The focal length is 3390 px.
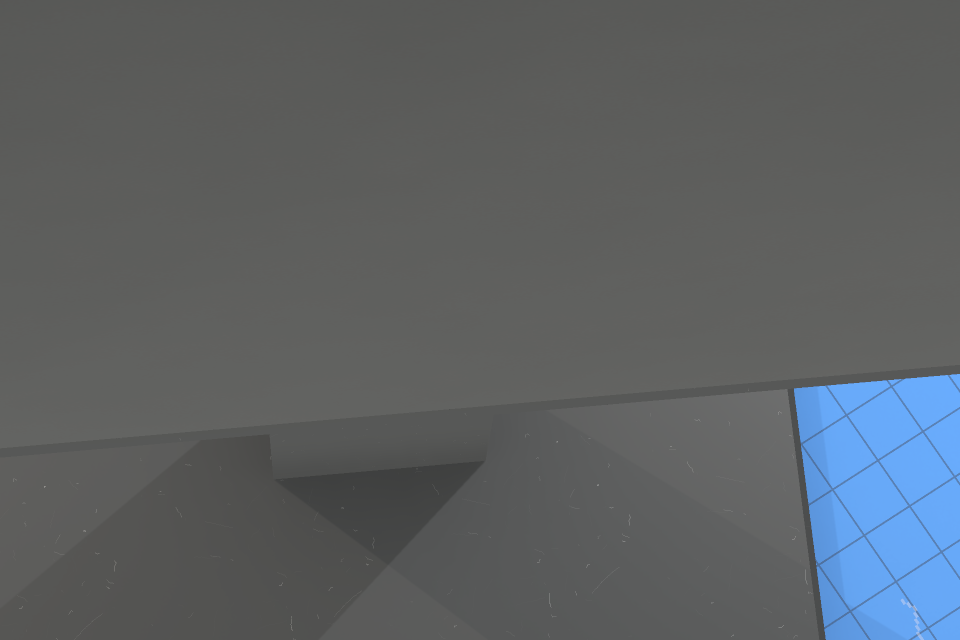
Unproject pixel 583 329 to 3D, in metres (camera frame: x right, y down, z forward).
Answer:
(0.022, 0.002, 0.722)

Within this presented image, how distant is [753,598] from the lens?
2.857 ft

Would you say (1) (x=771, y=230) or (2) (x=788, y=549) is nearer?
(1) (x=771, y=230)

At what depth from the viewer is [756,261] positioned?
0.685 m

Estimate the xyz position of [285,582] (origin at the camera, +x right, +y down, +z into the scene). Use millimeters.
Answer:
(-50, 67, 867)

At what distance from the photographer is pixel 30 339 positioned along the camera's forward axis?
687 mm

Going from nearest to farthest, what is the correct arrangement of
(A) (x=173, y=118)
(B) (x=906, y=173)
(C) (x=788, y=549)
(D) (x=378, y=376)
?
(A) (x=173, y=118) → (B) (x=906, y=173) → (D) (x=378, y=376) → (C) (x=788, y=549)

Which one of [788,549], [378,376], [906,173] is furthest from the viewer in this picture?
[788,549]

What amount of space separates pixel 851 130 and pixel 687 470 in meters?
0.281

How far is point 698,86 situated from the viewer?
57.6cm

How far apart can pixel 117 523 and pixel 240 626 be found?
0.042 meters

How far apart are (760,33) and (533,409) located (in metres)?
0.247

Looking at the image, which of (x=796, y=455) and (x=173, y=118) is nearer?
(x=173, y=118)

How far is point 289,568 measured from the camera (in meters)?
0.868

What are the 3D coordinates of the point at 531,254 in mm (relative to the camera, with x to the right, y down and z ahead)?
(10, -13, 664)

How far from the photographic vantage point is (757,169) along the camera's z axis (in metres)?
0.625

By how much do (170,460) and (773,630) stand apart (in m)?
0.161

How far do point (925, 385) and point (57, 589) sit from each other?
23.4cm

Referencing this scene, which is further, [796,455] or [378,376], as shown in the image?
[796,455]

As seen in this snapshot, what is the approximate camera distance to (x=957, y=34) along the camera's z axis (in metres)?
0.564

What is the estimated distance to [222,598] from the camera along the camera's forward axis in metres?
0.865

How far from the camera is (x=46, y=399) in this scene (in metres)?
0.734

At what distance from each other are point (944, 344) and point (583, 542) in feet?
0.466
